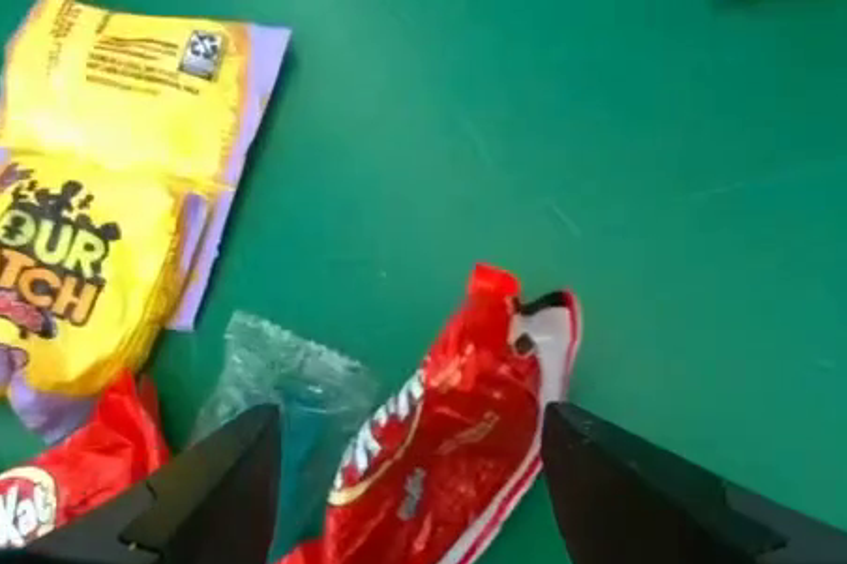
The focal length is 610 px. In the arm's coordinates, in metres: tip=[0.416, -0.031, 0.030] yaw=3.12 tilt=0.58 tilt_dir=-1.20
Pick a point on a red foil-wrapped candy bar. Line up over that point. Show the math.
Red foil-wrapped candy bar: at (435, 467)
Where the gripper would land: (417, 439)
Offset right in the image ≈ 0.003 m
Offset up in the image ≈ -0.005 m
Image right, in the arm's axes = (cos(yaw), sin(yaw)) = (cos(3.12), sin(3.12)) = (-1.000, 0.022)
Image up, in the arm's axes = (-sin(yaw), cos(yaw)) = (-0.022, -1.000)
Move = offset right · image right + offset up · image up = 0.003 · (-1.000, 0.022) + (-0.005) · (-0.022, -1.000) = (-0.003, 0.005) m
Goal = tip + move = (0.416, -0.031) + (-0.003, 0.005) = (0.413, -0.026) m
Distance to move = √((-0.003)² + 0.005²) = 0.006 m
Lined up to begin with (within 0.02 m)? 0.006 < 0.02, so yes
